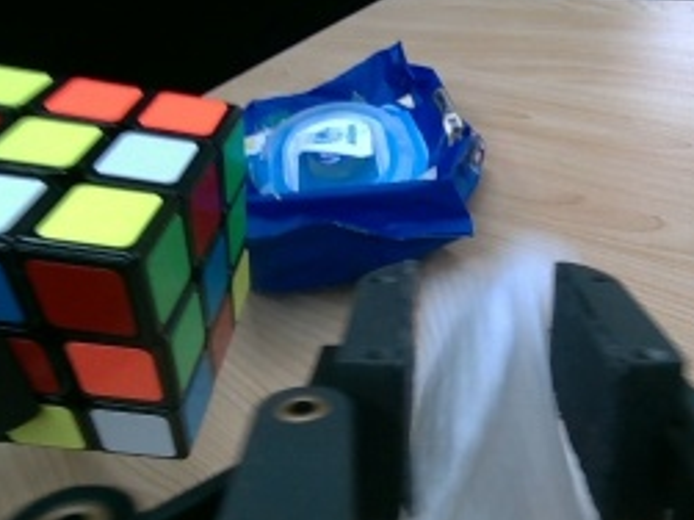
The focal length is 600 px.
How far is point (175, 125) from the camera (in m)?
0.122
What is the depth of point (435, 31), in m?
0.512
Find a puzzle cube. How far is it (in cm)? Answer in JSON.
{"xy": [48, 206], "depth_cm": 9.7}
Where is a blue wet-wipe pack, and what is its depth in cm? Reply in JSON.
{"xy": [366, 153], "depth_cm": 29.8}
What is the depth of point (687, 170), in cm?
28.7
